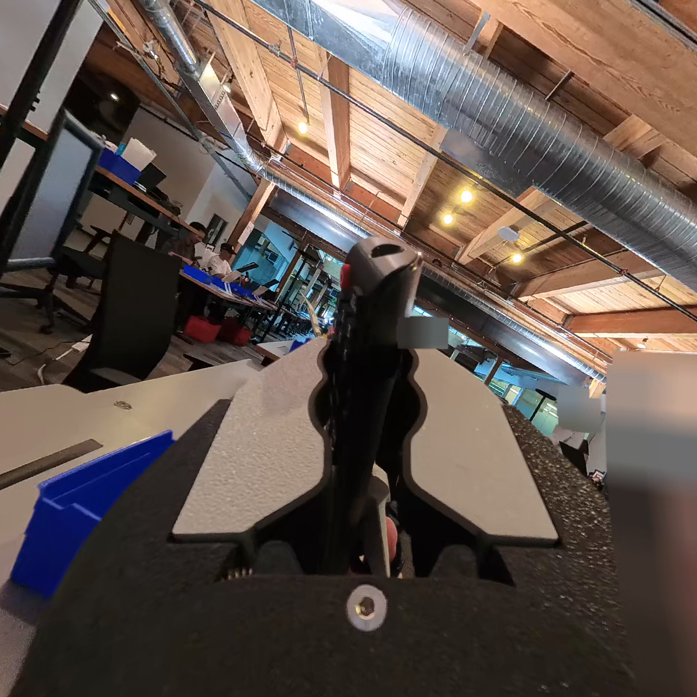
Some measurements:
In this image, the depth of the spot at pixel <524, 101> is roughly 206.5 centimetres.
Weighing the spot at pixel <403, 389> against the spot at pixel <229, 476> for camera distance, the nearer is the spot at pixel <229, 476>.
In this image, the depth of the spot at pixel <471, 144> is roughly 239.0 centimetres.
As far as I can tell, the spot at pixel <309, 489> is 7.0 centimetres from the camera.
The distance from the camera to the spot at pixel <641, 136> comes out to 220.3 centimetres.
